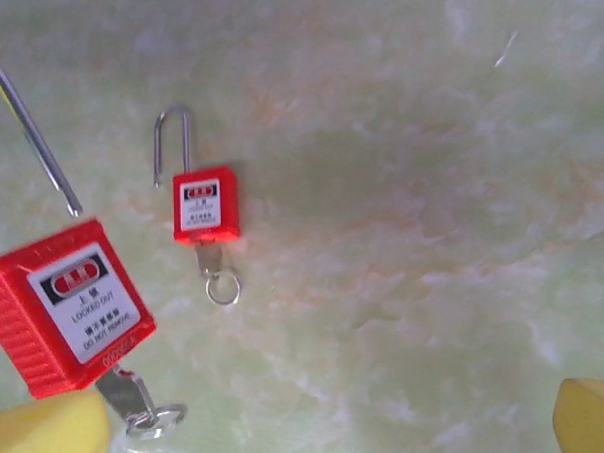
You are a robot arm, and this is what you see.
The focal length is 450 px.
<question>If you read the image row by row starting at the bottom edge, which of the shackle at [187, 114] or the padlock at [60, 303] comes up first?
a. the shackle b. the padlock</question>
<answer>b. the padlock</answer>
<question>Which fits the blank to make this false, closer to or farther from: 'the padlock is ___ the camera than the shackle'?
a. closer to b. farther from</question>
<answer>b. farther from</answer>
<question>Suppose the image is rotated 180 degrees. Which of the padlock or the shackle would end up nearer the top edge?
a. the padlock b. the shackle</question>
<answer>a. the padlock</answer>
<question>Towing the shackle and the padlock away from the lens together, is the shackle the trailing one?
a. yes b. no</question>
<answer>b. no</answer>
